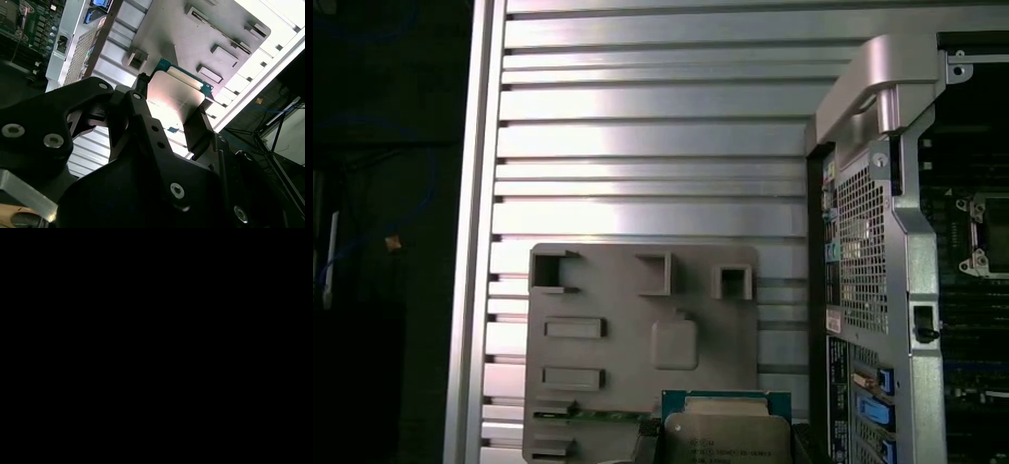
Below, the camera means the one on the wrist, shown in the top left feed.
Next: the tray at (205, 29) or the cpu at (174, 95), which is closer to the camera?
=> cpu
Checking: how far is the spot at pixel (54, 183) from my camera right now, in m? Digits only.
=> 0.063
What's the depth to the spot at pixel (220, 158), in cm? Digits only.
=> 9.9
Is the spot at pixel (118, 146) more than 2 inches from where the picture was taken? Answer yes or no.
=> Yes
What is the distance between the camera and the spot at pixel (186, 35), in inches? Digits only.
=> 14.1
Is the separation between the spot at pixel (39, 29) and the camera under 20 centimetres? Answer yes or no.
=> No
